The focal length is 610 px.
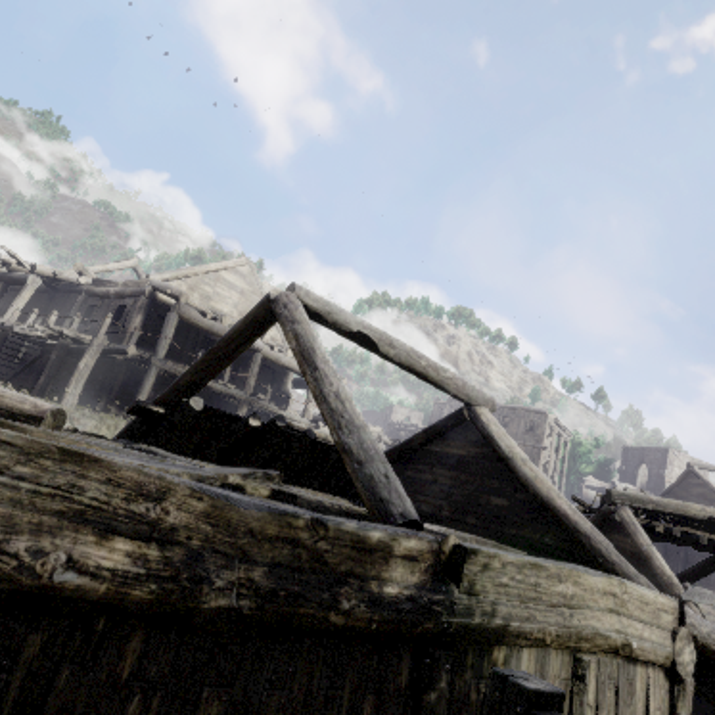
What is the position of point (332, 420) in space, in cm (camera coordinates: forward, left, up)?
(756, 25, -72)

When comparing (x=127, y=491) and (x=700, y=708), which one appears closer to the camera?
(x=127, y=491)

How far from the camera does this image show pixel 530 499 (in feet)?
35.1

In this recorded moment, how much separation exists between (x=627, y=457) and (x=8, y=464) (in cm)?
6660

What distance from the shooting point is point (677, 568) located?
40.9m

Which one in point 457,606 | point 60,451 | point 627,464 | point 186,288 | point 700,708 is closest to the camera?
point 60,451

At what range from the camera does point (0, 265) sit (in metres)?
29.4

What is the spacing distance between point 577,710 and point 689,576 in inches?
610

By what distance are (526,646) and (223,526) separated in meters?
3.67

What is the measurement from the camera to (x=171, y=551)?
4.32m

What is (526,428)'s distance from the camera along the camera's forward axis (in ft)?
162

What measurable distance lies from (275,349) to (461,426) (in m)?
17.1

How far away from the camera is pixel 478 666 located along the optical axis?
237 inches

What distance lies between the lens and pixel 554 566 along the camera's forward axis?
22.2ft

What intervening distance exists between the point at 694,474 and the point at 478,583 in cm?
4204

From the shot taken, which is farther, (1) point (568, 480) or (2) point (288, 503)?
(1) point (568, 480)

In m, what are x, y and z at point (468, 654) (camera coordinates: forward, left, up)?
(5.98, -1.08, -2.74)

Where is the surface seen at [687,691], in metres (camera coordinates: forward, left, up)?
(8.14, -4.37, -4.35)

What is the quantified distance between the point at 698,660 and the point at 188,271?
76.3 ft

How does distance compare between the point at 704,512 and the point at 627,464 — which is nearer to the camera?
the point at 704,512

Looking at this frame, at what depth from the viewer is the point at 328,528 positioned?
505cm

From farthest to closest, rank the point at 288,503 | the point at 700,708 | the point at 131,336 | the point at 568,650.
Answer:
1. the point at 131,336
2. the point at 700,708
3. the point at 288,503
4. the point at 568,650

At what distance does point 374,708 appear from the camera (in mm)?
5285
